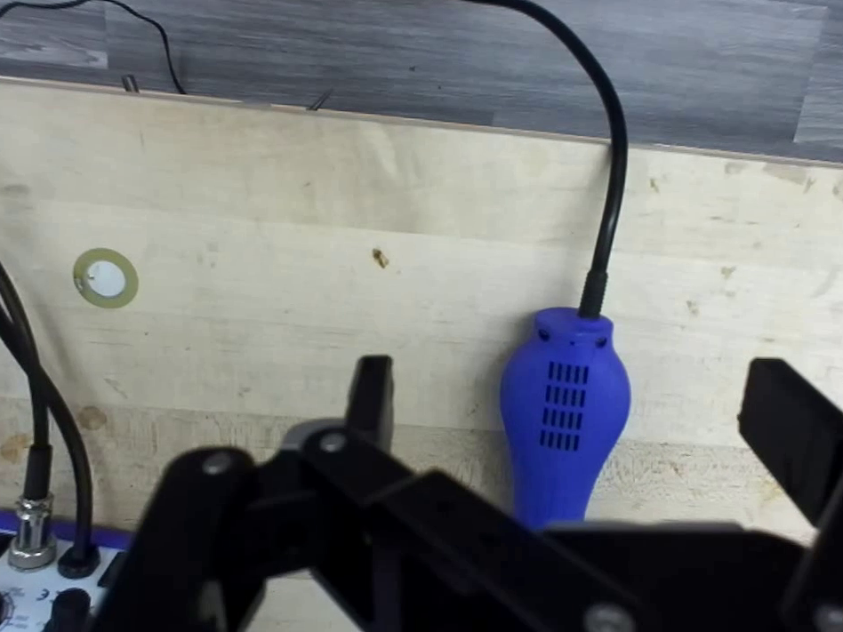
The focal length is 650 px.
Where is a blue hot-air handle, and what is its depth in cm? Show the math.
Location: (564, 390)
Opposite edges: (504, 424), (629, 406)
Span in pixels = √((629 - 504)² + (424 - 406)²) = 126 px
True span ≈ 5.3 cm
Distance = focal length × true span / span in pixels = 650 × 5.3 / 126 = 27.3 cm
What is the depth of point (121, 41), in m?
1.09
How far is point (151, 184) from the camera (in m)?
0.27
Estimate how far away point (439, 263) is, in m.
0.28
